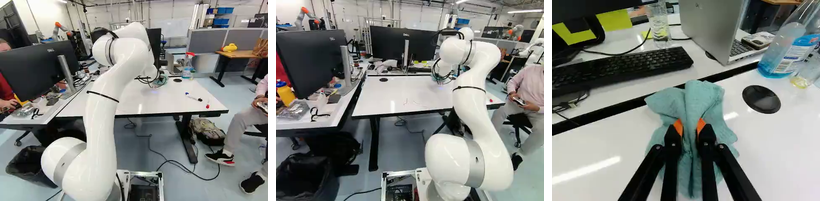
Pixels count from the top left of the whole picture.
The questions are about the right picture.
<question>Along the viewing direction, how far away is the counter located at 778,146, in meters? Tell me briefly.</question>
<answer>Seen from the camera, the counter located at 778,146 lies at a depth of 0.189 meters.</answer>
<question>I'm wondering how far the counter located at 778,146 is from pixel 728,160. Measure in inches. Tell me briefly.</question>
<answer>The estimated distance from the counter located at 778,146 to pixel 728,160 is 6.2 inches.</answer>
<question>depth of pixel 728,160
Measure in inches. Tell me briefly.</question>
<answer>The z-distance from the camera to pixel 728,160 is 4.1 inches.</answer>
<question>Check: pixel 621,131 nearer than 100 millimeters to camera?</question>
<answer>No.</answer>
